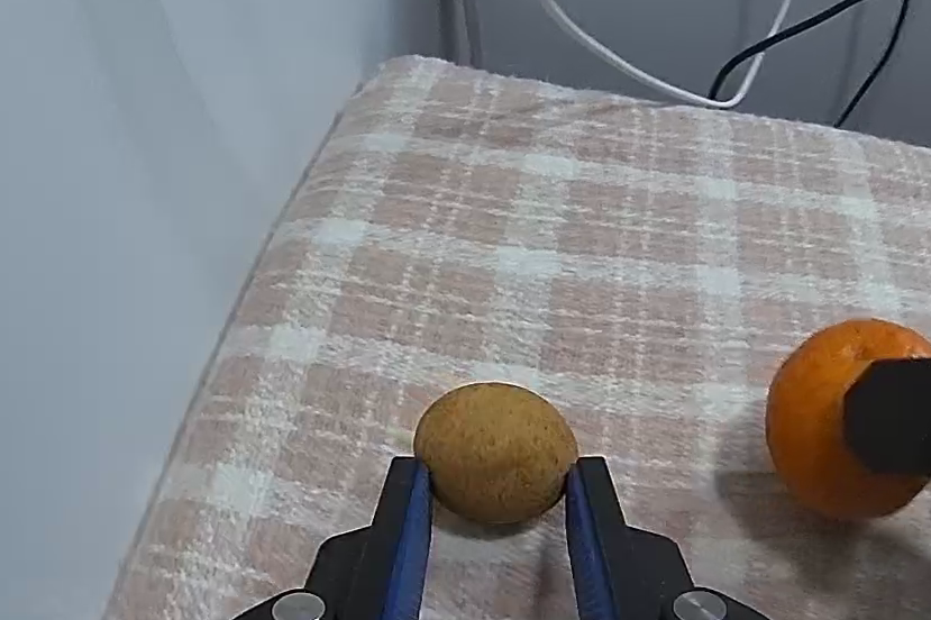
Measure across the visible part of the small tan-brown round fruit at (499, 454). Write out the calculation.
Real size ≈ 2.7 cm
Edge pixels: (465, 386), (532, 520)
Apparent size = √((532 − 465)² + (520 − 386)²) = 150 px
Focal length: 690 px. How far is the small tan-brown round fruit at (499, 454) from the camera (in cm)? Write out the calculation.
Depth = focal length × real size ÷ apparent size = 690 × 2.7 ÷ 150 = 12.4 cm
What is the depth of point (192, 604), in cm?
11.5
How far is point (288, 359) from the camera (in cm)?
15.4
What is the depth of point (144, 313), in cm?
12.5
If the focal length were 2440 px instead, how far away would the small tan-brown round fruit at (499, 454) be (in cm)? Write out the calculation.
Depth = focal length × real size ÷ apparent size = 2440 × 2.7 ÷ 150 = 43.9 cm
